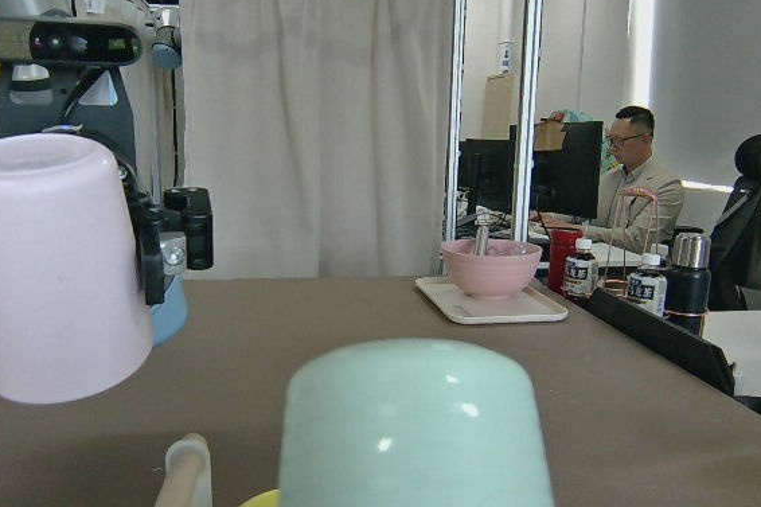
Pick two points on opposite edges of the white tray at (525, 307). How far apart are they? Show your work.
Real size ≈ 25.2 cm
Edge pixels: (427, 297), (566, 313)
Size in pixels = √((566 - 427)² + (313 - 297)²) = 140 px
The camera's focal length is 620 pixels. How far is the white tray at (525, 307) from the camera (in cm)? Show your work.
Distance = focal length × real size / size in pixels = 620 × 25.2 / 140 = 111.6 cm
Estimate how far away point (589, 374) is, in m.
0.84
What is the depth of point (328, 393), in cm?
12.2
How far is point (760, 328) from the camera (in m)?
1.37
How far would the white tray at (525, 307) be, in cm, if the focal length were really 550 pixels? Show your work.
Distance = focal length × real size / size in pixels = 550 × 25.2 / 140 = 99.0 cm
